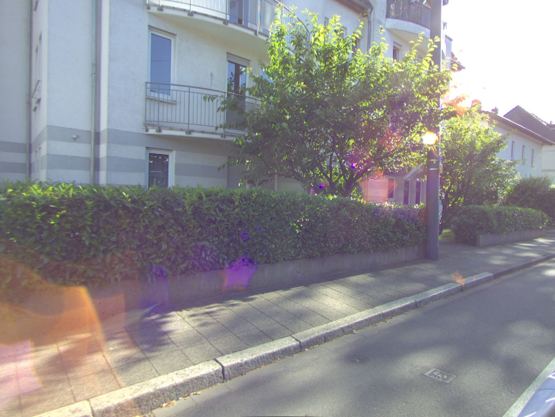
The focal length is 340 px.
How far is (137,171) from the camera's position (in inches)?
323

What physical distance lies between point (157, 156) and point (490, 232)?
405 inches

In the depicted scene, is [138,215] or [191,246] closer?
[138,215]

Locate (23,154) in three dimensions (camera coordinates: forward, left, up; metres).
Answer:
(11.03, 8.03, 1.64)

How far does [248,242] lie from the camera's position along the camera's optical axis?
4.93 meters

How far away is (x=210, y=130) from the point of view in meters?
8.53

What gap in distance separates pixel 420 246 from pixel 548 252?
16.1ft

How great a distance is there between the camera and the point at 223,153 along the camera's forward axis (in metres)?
9.56

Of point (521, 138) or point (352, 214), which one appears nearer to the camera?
point (352, 214)

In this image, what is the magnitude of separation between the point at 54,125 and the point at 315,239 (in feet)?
20.8

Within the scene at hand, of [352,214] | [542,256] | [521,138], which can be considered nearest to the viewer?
[352,214]

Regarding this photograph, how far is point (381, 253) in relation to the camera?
714cm

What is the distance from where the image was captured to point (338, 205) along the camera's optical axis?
6.14 meters

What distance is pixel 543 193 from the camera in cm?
1872

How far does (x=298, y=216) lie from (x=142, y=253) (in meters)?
2.35

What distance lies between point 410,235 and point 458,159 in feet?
19.2

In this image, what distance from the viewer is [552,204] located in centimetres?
1898

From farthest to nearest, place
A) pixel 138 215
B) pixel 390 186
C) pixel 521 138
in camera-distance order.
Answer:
pixel 521 138, pixel 390 186, pixel 138 215

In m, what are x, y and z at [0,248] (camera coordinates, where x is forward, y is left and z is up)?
(3.15, 2.50, -0.35)

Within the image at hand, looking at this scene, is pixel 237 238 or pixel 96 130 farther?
pixel 96 130

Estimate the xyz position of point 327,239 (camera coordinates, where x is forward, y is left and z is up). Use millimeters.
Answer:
(5948, -876, -524)

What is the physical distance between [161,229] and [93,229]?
734 millimetres

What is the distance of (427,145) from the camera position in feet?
25.0
